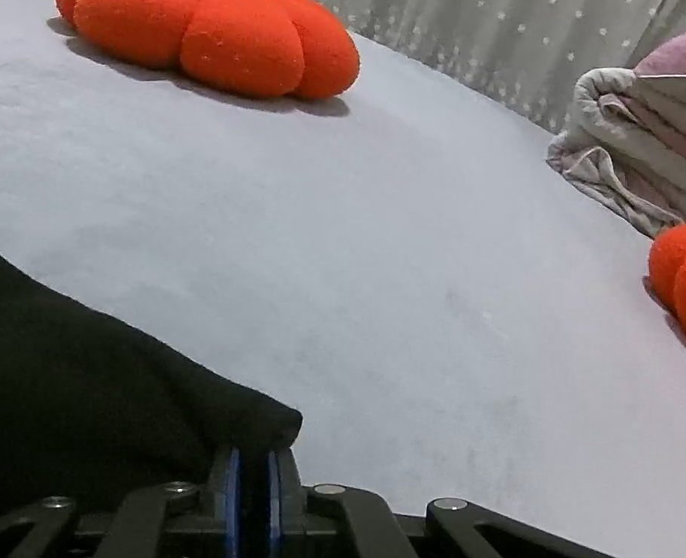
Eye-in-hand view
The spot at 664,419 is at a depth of 0.368m.
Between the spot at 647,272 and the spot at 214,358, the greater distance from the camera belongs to the spot at 647,272.
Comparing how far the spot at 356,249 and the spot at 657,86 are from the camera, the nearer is the spot at 356,249.
